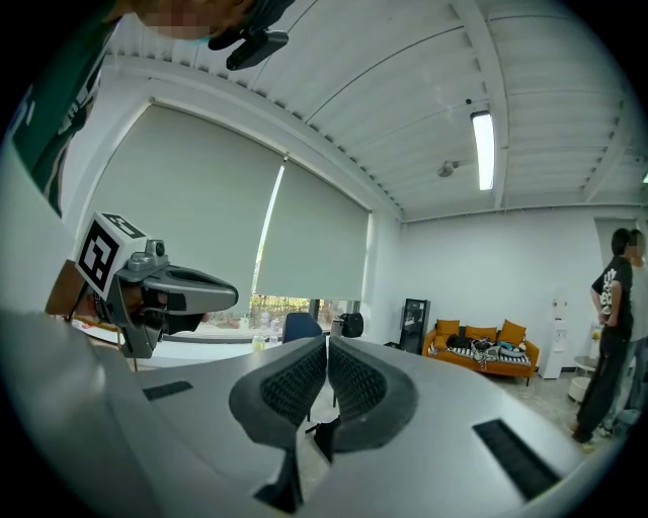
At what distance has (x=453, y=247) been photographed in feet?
9.235

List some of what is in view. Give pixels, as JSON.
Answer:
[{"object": "orange sofa", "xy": [482, 367]}, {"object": "standing person", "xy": [613, 335]}]

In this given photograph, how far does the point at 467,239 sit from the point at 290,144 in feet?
12.433

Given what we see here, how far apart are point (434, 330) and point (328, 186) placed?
3455mm

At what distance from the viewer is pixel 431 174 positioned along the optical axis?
2.177 m

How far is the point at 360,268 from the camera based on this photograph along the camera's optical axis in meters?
2.925

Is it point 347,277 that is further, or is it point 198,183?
point 347,277

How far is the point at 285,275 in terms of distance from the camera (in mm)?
1843

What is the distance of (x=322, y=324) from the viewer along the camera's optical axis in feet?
8.276

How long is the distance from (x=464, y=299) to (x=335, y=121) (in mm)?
3850

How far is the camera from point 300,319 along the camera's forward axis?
1615 millimetres

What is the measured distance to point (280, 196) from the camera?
1824 mm

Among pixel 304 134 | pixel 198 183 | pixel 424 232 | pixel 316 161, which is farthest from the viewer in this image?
pixel 424 232

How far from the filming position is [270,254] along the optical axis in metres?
1.726

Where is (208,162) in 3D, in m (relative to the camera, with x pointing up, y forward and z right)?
(1.028, 1.222, -1.262)

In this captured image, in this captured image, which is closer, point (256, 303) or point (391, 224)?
point (256, 303)

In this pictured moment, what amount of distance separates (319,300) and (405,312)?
1924 mm

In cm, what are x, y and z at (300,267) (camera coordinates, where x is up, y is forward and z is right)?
(-11.5, 199.5, -35.2)
